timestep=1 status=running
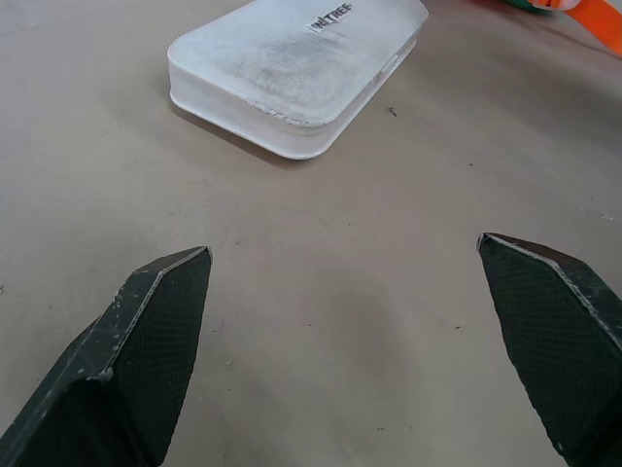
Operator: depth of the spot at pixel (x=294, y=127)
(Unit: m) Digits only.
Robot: 0.161
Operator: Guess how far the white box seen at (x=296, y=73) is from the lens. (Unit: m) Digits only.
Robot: 0.177
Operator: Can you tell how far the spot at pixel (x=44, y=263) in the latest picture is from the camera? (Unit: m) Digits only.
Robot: 0.128
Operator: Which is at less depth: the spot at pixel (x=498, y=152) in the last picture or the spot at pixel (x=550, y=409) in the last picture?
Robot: spot at pixel (x=550, y=409) in the last picture
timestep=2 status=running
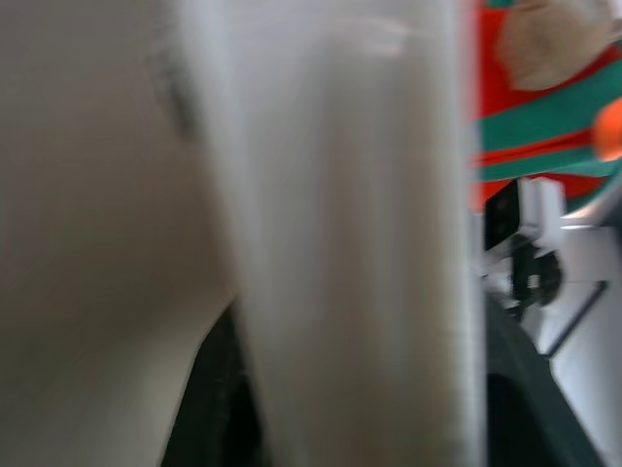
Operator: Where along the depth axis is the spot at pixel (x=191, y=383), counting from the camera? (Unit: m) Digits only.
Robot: 0.065
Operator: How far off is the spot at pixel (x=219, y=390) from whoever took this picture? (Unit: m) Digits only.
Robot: 0.063
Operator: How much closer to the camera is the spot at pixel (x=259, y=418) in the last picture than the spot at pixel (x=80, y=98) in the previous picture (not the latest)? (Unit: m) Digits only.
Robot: 0.114
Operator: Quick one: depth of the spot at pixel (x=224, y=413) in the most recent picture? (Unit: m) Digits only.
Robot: 0.061
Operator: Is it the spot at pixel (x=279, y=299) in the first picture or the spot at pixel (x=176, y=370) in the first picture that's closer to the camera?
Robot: spot at pixel (x=176, y=370) in the first picture
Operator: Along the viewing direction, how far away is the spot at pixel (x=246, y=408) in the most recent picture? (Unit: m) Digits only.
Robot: 0.065
